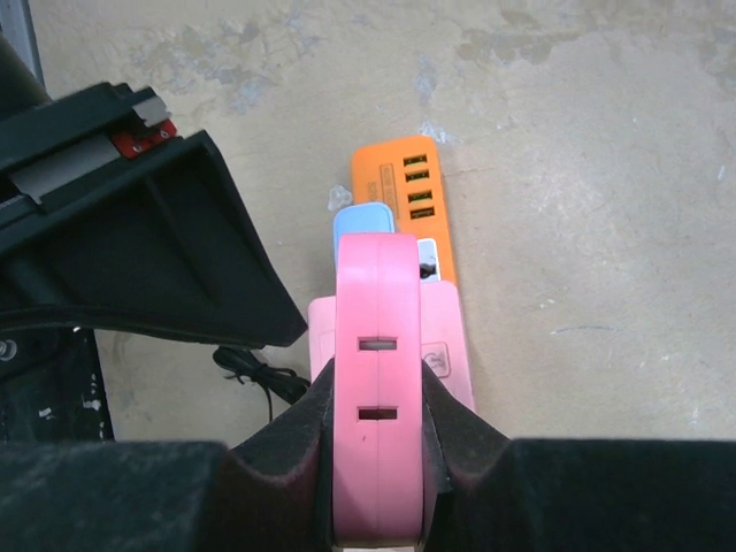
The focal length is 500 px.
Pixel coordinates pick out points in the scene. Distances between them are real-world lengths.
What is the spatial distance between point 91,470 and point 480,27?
350mm

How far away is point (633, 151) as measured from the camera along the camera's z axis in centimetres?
27.7

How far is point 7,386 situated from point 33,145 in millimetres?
261

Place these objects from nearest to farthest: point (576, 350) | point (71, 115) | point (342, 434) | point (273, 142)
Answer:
point (342, 434)
point (71, 115)
point (576, 350)
point (273, 142)

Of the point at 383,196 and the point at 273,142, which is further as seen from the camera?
the point at 273,142

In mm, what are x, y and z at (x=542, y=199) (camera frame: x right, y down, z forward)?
(99, -43, 281)

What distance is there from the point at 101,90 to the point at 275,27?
10.12 inches

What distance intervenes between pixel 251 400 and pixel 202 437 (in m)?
0.035

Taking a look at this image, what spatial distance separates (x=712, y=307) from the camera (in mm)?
245

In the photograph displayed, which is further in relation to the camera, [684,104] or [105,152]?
[684,104]

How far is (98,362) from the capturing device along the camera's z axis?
31.7 centimetres

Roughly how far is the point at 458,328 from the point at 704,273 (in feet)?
0.520

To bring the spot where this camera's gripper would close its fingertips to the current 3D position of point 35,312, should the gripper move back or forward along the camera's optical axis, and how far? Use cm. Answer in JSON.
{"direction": "back", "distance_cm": 1.8}

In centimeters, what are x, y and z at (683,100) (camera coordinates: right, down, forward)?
(18.1, -10.1, 27.9)

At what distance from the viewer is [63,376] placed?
1.032 feet

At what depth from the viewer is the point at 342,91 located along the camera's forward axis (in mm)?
333

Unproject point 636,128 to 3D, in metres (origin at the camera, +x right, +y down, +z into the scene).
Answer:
(0.154, -0.085, 0.281)

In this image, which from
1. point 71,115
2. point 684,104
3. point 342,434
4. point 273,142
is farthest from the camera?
point 273,142

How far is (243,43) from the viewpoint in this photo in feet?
1.194

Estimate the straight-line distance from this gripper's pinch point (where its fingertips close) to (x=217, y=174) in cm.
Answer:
8.0

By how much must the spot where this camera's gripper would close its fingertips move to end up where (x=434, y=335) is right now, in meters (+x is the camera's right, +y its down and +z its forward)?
(0.021, -0.007, 0.035)

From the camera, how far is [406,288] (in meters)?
0.096

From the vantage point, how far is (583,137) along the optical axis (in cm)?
28.7

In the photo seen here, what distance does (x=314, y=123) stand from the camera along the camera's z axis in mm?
330

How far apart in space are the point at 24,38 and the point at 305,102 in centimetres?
26.0

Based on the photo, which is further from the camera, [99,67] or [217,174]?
[99,67]

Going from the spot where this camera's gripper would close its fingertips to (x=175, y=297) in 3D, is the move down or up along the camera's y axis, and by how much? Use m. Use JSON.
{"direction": "up", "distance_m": 0.021}
